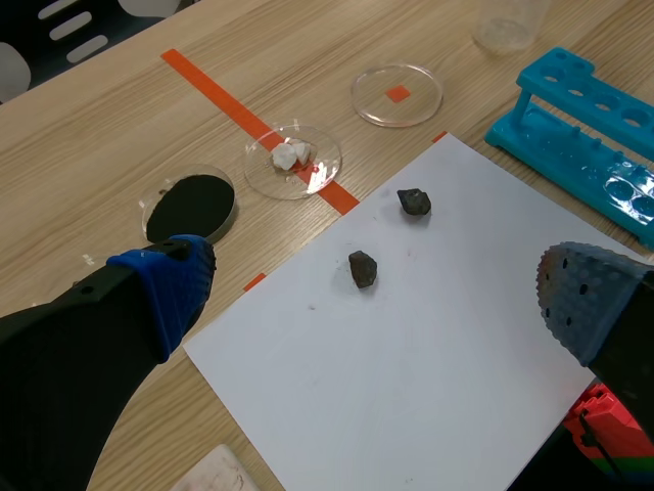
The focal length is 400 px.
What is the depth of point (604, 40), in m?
0.50
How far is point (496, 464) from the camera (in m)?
0.29
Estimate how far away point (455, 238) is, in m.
0.38
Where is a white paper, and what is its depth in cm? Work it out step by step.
Position in the image: (429, 369)
Edge pixels: (340, 219), (530, 457)
Size in pixels = √((530 - 340)² + (457 - 219)²) = 305 px
True size ≈ 25.1 cm
Depth = focal length × true size / size in pixels = 400 × 25.1 / 305 = 32.9 cm
